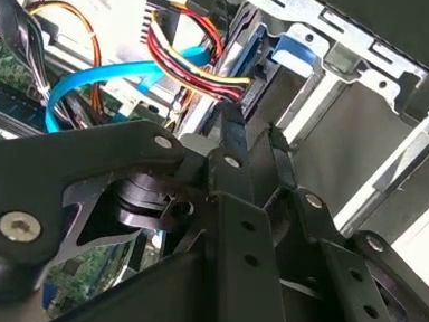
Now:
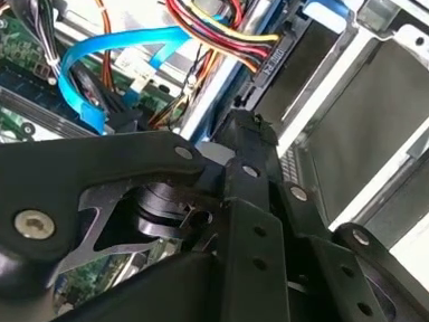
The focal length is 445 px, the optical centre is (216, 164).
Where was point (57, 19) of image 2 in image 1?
[49, 43]
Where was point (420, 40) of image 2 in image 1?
[383, 84]
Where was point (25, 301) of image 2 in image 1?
on the gripper
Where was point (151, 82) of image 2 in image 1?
[140, 103]
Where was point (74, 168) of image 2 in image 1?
on the gripper
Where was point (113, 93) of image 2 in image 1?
[102, 116]
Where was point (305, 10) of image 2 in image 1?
[274, 56]
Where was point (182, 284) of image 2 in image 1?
on the gripper
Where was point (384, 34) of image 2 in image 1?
[351, 76]
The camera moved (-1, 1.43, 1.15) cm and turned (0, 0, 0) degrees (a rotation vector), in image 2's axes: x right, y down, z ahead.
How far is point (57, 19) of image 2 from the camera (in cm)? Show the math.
Same point in image 1: (49, 43)
Lens distortion: small
Without the rotation = (49, 43) rotated by (0, 0, 0) degrees = (49, 43)
Parallax in y = 43 − 19 = 24 px
Pixels from centre = 43 − 164 = -121 px
Depth = (focal length × move down − pixels from centre × move ahead) ÷ parallax = (445 × 1.43 − (-121) × 1.15) ÷ 24 = (636.35 − (-139.15)) ÷ 24 = 775.5 ÷ 24 = 32.3 cm
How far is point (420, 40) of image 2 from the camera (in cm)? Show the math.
Same point in image 1: (383, 84)
Lens distortion: small
Without the rotation = (383, 84) rotated by (0, 0, 0) degrees = (383, 84)
Parallax in y = 84 − 40 = 44 px
Pixels from centre = 84 − 164 = -80 px
Depth = (focal length × move down − pixels from centre × move ahead) ÷ parallax = (445 × 1.43 − (-80) × 1.15) ÷ 44 = (636.35 − (-92)) ÷ 44 = 728.35 ÷ 44 = 16.6 cm
